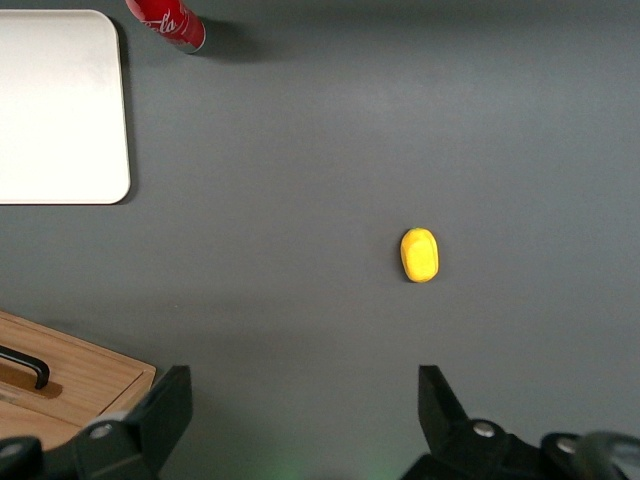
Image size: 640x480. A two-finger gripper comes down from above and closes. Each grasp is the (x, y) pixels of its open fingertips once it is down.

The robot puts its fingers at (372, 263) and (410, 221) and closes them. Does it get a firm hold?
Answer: No

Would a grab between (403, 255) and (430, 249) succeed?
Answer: No

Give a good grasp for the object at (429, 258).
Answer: [[393, 255], [439, 252]]

